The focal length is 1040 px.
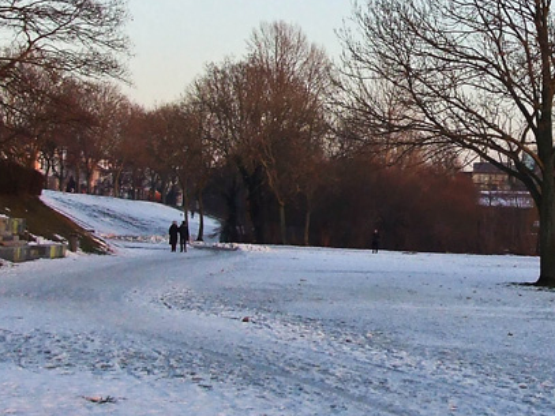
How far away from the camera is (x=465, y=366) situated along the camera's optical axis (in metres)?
12.7

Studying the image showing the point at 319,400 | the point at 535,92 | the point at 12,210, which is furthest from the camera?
the point at 12,210

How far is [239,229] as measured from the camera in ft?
261

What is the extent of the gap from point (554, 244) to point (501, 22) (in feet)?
23.4

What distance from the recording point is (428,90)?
2858 cm

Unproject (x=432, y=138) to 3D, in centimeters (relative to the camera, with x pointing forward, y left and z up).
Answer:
(2917, -438, 196)

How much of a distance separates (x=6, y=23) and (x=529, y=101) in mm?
15774

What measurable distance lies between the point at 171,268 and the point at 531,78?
1397 cm

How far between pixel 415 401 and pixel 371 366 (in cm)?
245

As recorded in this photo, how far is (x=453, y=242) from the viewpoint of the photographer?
74.4 m

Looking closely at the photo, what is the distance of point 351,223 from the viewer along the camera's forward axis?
7770 cm

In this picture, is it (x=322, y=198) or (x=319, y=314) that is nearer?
(x=319, y=314)

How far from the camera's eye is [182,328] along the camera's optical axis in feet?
55.2

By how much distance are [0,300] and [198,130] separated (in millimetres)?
48479

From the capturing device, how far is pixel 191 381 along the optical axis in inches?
441

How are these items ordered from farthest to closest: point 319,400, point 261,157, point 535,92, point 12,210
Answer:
point 261,157, point 12,210, point 535,92, point 319,400

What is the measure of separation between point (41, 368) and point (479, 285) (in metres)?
21.3

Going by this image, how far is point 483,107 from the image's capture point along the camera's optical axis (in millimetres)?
29357

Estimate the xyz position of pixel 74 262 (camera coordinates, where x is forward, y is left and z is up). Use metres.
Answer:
(37.69, 6.92, -1.87)

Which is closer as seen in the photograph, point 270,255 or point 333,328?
point 333,328

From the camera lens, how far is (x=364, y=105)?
29500 mm

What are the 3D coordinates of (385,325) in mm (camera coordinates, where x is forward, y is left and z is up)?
(17699, -1833, -1993)

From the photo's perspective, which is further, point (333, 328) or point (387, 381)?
point (333, 328)
